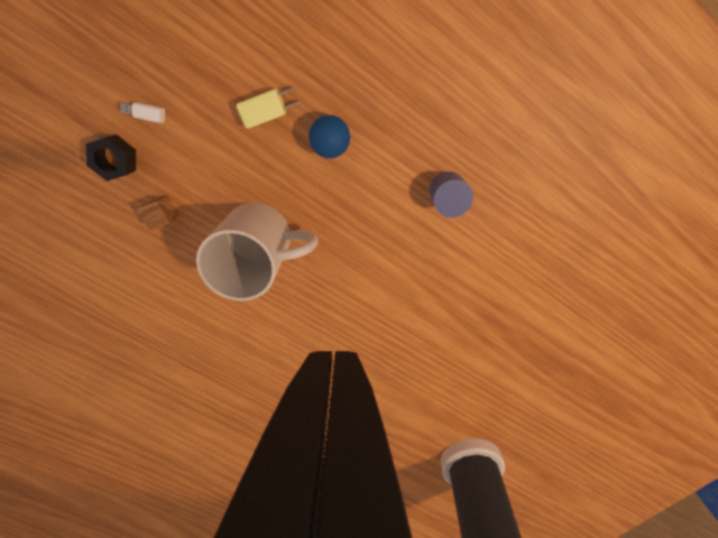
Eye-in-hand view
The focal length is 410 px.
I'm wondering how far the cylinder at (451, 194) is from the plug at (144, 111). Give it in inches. ~12.0 in
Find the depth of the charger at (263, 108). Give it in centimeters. ~37.8 cm
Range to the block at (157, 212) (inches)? ~16.5 in
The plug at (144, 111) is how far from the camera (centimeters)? ~38.8 cm
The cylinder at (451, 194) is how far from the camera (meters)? ~0.394 m
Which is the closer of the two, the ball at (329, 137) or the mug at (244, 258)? the ball
